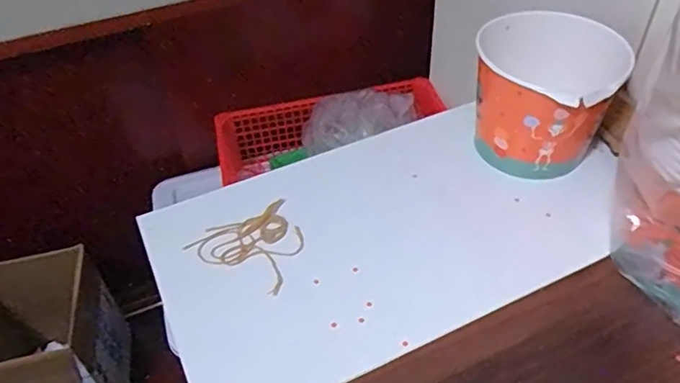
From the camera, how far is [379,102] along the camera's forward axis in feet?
3.498

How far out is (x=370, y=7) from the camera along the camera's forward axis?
3.805 feet

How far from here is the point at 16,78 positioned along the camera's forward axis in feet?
2.838

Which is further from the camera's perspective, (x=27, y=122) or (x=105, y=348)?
(x=105, y=348)

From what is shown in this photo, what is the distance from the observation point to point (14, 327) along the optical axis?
3.907 ft

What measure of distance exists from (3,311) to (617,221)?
1180 millimetres

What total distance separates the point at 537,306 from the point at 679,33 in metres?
0.261

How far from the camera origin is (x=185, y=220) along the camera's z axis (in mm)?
591

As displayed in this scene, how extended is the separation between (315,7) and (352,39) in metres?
0.141

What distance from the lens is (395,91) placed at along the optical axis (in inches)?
44.68

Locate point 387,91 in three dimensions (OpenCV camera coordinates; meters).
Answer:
(0.097, -0.203, 1.116)

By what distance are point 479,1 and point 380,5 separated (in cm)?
20.6

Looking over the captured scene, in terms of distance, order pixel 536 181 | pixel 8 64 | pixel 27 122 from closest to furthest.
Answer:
1. pixel 536 181
2. pixel 8 64
3. pixel 27 122

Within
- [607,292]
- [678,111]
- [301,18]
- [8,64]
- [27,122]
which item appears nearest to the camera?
[678,111]

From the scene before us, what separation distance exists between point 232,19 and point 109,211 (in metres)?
0.531

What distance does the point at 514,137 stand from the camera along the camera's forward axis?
60.7cm

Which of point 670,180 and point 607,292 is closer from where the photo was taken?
point 670,180

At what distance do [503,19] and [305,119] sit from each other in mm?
573

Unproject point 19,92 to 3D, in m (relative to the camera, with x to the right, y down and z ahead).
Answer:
(-0.524, -0.162, 0.899)

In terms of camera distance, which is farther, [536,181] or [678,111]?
[536,181]

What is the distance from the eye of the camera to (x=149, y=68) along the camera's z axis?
1.005 meters

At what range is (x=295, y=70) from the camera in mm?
1217

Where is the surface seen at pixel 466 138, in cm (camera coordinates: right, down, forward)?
(15.8, -6.6, 68.7)
